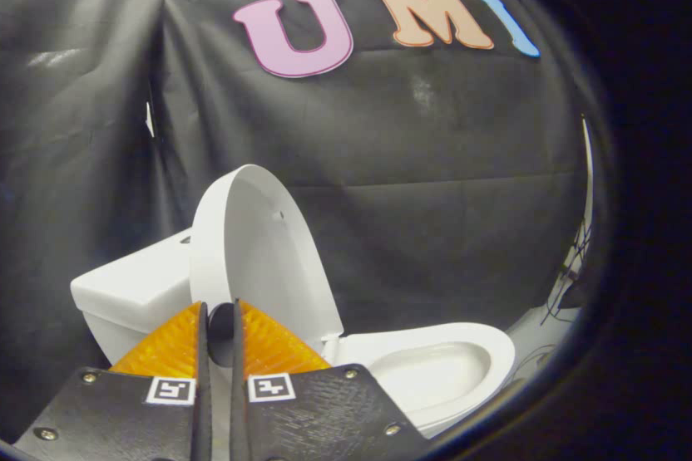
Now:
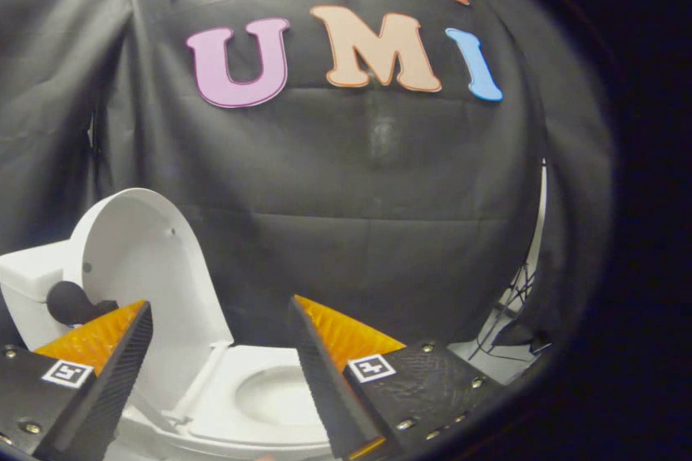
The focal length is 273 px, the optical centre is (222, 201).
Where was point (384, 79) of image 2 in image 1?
[445, 37]
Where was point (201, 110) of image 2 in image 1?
[267, 85]
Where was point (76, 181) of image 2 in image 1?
[144, 175]
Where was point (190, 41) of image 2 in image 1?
[237, 15]
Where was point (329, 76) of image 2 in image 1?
[396, 36]
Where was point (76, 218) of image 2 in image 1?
[154, 214]
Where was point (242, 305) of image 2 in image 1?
[341, 289]
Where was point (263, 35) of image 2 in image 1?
[315, 2]
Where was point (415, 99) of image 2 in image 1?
[476, 56]
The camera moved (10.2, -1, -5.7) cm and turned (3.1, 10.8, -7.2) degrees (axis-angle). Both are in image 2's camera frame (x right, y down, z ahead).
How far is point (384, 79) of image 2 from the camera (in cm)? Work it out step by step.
In image 1: (445, 37)
Lens distortion: too large to triangulate
Depth by eye ~ 56.9 cm
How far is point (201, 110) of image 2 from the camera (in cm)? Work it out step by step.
In image 1: (267, 85)
Lens distortion: too large to triangulate
Depth by eye ~ 77.4 cm
